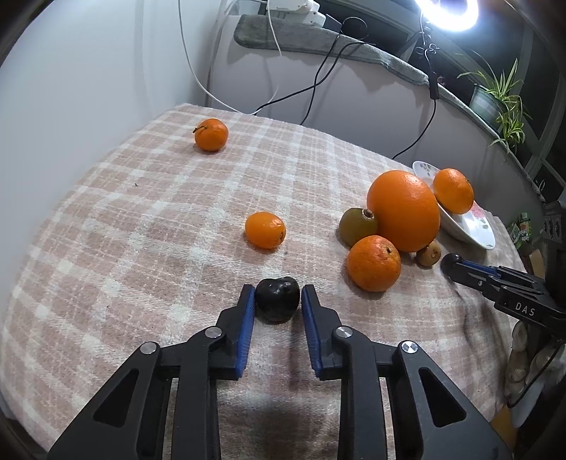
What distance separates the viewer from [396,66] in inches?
12.07

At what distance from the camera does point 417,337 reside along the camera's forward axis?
125 mm

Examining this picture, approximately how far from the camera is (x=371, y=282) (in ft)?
0.42

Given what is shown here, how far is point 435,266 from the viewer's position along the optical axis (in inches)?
7.12

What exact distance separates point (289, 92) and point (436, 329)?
0.49 m

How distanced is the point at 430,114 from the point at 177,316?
0.61m

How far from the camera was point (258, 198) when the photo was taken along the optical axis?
18.3 cm

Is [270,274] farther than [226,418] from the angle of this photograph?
Yes

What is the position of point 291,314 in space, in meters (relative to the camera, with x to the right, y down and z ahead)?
(0.007, 0.044, 0.116)

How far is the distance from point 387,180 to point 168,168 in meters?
0.20

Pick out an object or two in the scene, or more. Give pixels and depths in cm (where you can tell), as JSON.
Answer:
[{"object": "potted plant", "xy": [499, 103]}, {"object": "greenish fruit", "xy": [357, 226], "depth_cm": 15.8}, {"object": "dark plum-like fruit", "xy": [277, 299], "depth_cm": 10.8}]

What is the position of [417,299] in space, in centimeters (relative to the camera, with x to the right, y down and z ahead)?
(11.5, 5.3, 14.8)

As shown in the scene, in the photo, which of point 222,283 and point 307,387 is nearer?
point 307,387

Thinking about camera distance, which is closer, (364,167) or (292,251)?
(292,251)

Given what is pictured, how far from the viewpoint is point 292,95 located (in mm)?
395

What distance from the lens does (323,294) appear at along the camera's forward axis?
0.445 ft

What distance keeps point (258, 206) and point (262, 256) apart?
0.05m

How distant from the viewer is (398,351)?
6.2cm
